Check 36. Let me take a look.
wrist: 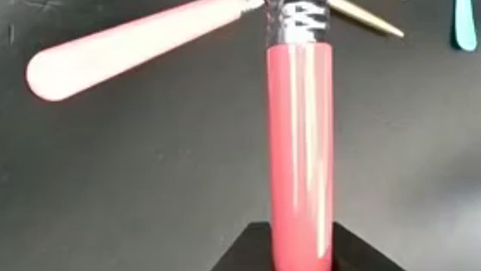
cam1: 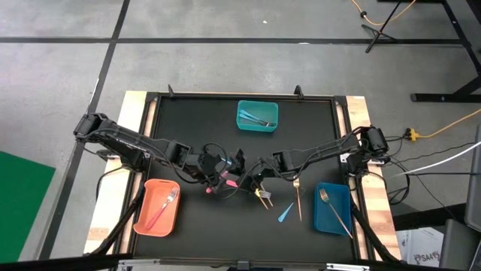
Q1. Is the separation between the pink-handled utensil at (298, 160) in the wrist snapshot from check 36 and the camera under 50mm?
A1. Nope

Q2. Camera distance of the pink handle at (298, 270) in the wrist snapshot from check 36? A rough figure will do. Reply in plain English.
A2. Depth: 79mm.

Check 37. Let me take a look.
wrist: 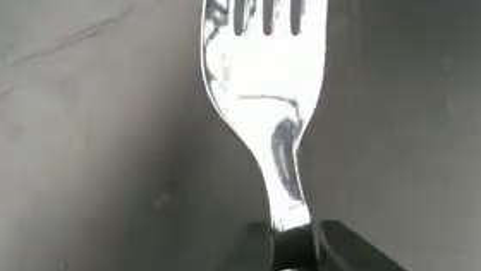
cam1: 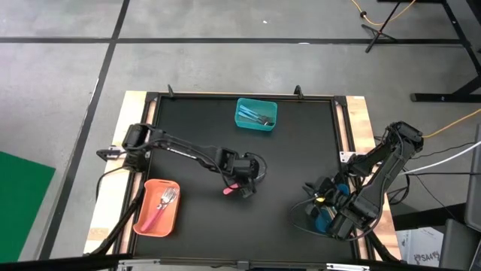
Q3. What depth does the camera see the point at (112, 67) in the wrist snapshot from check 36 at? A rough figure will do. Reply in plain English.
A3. That's 224mm.

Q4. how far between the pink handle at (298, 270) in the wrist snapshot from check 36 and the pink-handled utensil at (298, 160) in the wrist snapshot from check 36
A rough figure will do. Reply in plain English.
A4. 16mm

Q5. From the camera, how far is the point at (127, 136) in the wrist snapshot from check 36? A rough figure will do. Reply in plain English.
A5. About 230mm.

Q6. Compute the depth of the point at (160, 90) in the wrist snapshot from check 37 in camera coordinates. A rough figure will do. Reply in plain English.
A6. Estimated at 185mm.

